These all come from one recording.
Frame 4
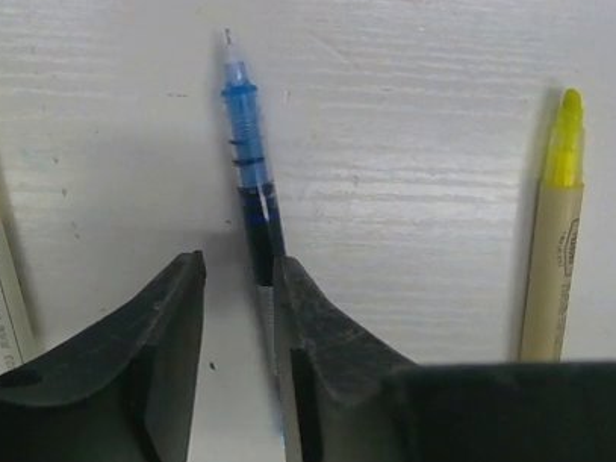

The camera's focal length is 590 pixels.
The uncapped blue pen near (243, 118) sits 141 mm from the camera.
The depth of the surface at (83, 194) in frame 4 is 146 mm.
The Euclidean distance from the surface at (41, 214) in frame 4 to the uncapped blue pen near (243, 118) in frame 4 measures 57 mm.
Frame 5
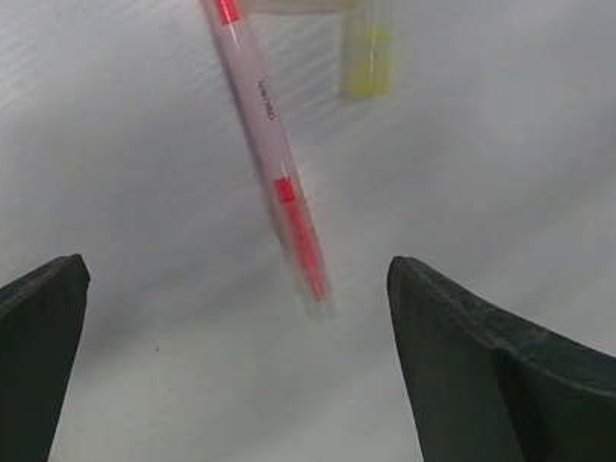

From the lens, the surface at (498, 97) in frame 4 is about 159 mm away.
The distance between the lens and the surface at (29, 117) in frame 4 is 136 mm.
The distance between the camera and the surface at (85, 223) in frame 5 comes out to 174 mm.
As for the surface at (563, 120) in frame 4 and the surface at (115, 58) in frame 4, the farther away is the surface at (563, 120) in frame 4.
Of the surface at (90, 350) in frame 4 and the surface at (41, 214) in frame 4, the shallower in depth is the surface at (90, 350) in frame 4.
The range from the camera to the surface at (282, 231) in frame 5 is 195 mm.
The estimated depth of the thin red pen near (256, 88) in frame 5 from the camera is 179 mm.
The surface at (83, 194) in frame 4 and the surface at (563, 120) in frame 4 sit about 126 mm from each other.
